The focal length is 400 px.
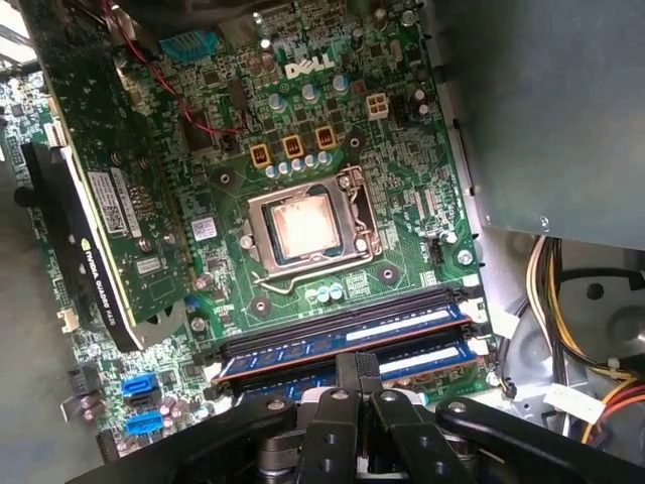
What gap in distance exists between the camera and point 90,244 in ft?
0.521

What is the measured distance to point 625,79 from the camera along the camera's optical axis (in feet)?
0.311

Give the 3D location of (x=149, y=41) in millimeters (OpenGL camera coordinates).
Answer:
(-89, 104, -201)

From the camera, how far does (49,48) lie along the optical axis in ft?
0.516

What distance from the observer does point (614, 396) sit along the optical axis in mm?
191

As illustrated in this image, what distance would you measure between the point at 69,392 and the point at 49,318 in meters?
0.045

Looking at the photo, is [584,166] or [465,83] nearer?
[584,166]

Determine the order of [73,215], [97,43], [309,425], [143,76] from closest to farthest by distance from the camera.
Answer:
[309,425]
[73,215]
[97,43]
[143,76]

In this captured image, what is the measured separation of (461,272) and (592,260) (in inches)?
3.06

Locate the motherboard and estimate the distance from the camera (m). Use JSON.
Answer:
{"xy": [302, 100], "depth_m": 0.217}

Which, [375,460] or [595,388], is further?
[595,388]

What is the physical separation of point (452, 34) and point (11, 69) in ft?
0.792

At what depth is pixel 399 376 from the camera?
198 millimetres

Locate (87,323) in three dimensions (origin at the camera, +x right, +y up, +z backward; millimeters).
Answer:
(-141, -46, -236)

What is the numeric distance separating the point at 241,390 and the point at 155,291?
7.5 cm

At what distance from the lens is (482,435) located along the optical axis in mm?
99

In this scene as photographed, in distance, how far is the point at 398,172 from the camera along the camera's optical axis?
21.9cm

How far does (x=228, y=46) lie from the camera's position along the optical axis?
0.710 ft

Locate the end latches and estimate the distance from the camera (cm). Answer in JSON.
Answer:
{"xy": [472, 315], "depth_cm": 20.7}

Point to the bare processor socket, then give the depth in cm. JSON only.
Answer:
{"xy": [302, 228], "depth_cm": 21.9}
